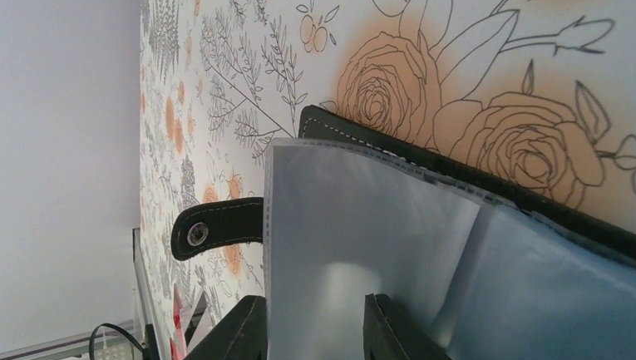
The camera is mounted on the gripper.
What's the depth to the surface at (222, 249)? The camera is 0.224 metres from the surface at (222, 249).
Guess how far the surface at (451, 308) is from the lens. Looks like 0.076 metres.
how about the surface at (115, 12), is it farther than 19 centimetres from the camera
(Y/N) Y
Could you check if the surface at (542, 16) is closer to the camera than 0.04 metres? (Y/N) N
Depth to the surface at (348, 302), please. It's about 0.108 metres away.
